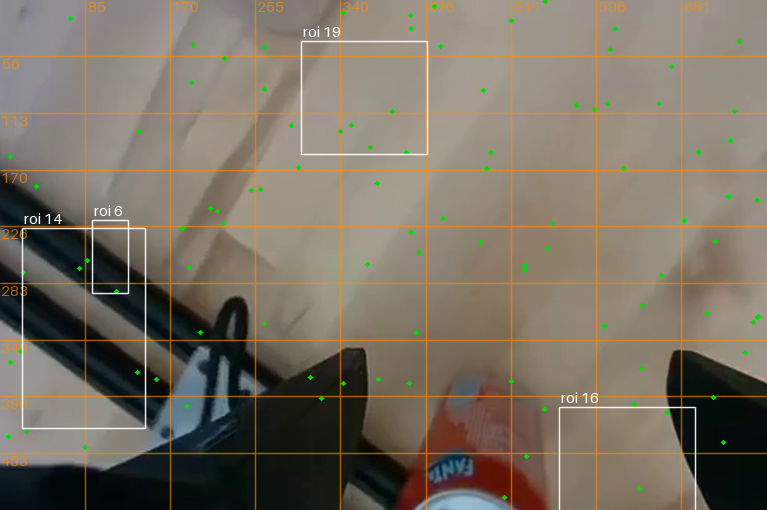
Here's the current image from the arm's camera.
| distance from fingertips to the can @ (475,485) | 10.4 cm |
